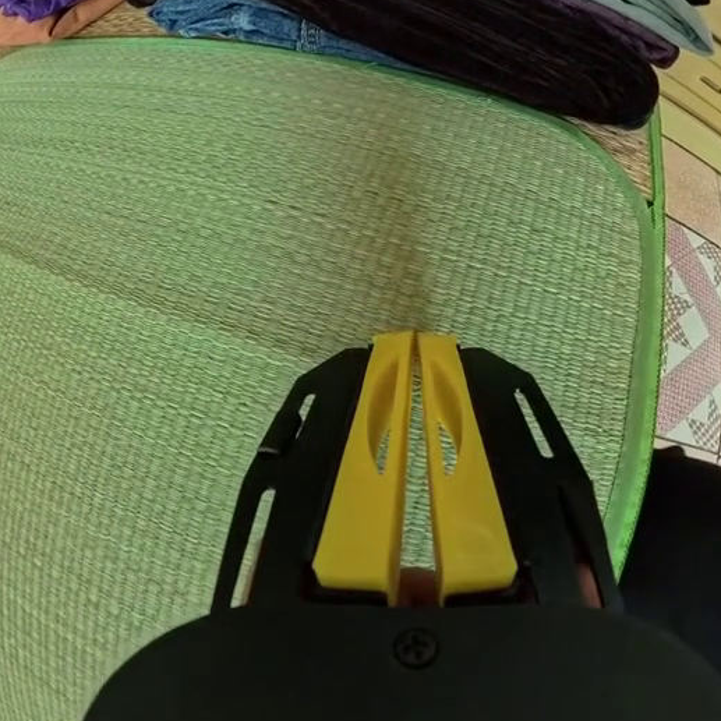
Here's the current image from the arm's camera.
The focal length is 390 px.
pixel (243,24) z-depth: 23.8 cm.
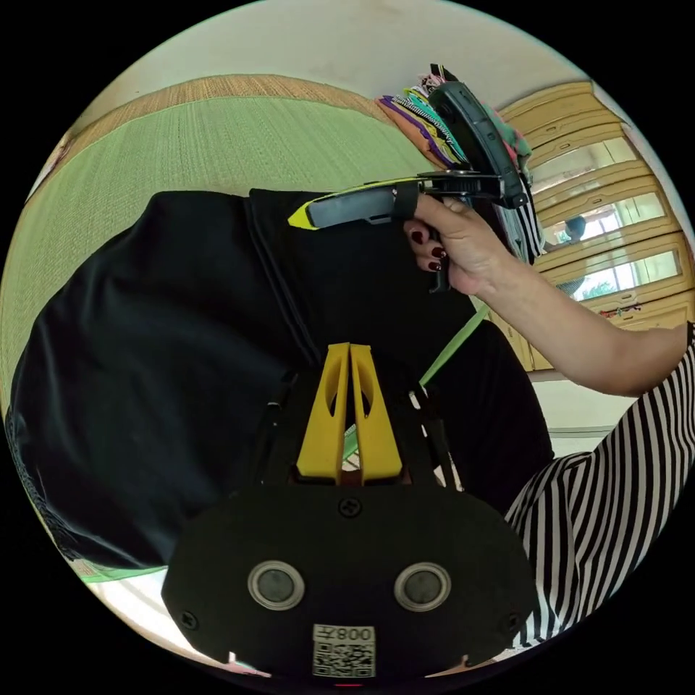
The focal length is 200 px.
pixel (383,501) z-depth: 4.8 cm.
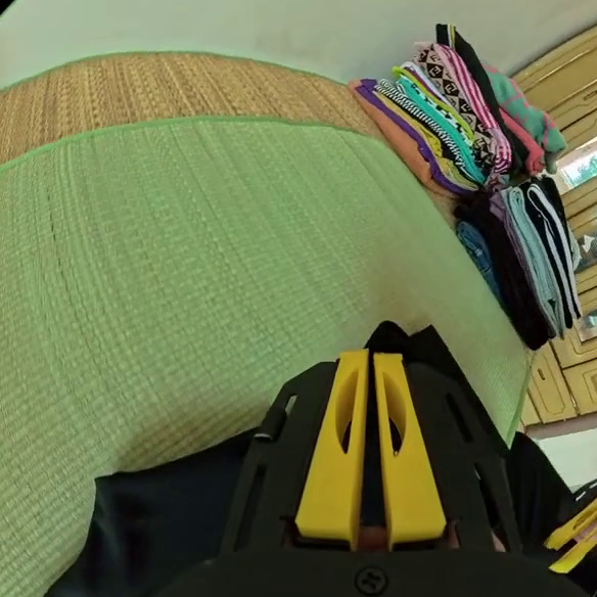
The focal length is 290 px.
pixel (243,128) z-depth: 52.9 cm.
